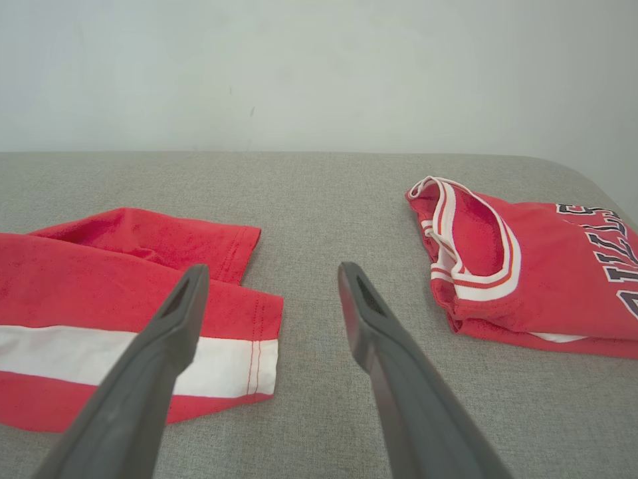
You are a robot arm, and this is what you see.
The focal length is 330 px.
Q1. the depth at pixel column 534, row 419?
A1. 21.1 cm

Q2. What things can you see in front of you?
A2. Two pieces of red and white clothing on a flat surface, with a plain wall behind and two gripper fingers in the foreground.

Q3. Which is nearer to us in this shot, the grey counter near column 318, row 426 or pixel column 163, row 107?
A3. The grey counter near column 318, row 426

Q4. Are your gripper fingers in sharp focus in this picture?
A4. No, they look a bit blurry.

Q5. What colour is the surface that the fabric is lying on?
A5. Grey.

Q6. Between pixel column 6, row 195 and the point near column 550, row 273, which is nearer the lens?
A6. The point near column 550, row 273

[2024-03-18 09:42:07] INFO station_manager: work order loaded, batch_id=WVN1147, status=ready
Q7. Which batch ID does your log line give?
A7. WVN1147

